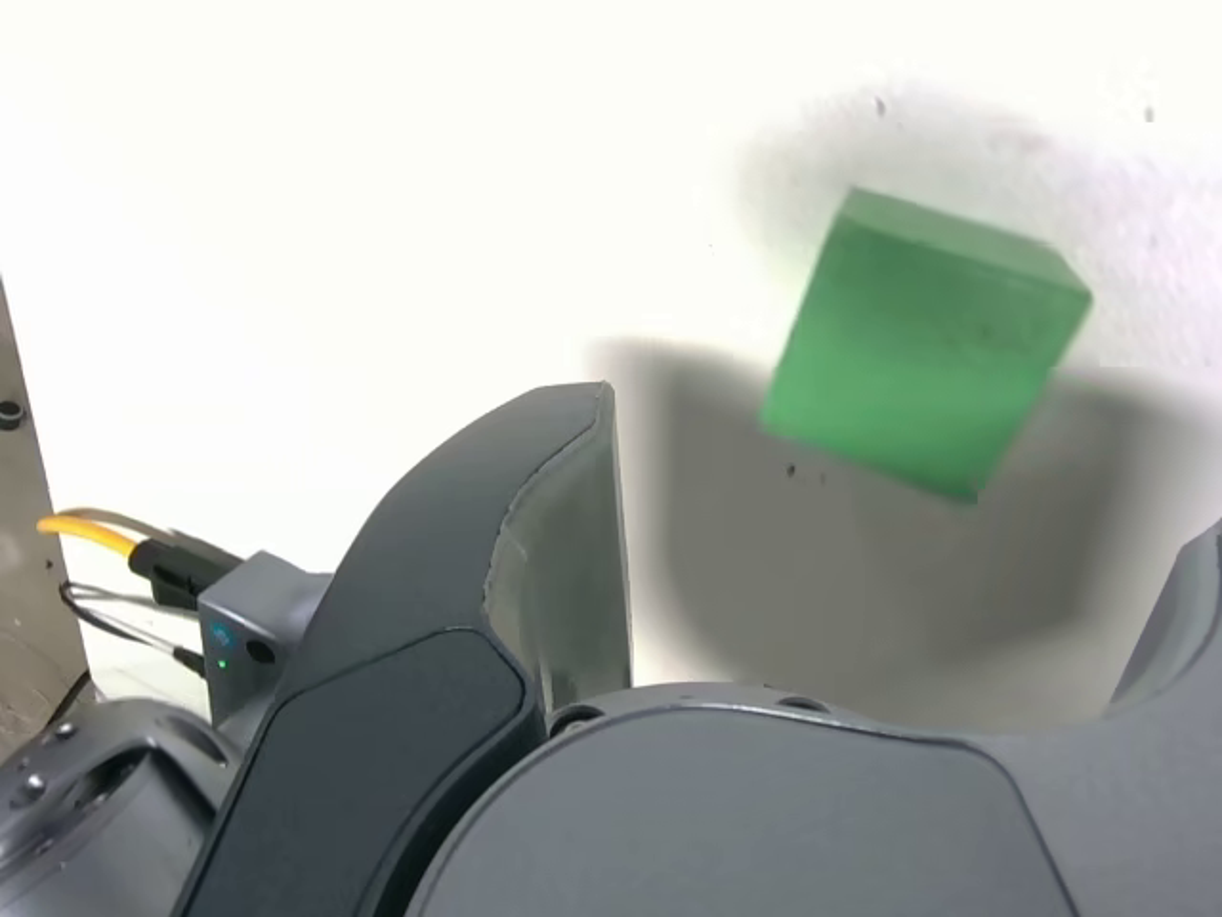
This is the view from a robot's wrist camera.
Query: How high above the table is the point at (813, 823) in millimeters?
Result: 129
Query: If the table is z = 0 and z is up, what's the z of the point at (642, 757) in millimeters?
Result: 127
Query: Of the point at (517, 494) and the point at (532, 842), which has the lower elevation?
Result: point at (517, 494)
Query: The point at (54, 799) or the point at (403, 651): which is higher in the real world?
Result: point at (403, 651)
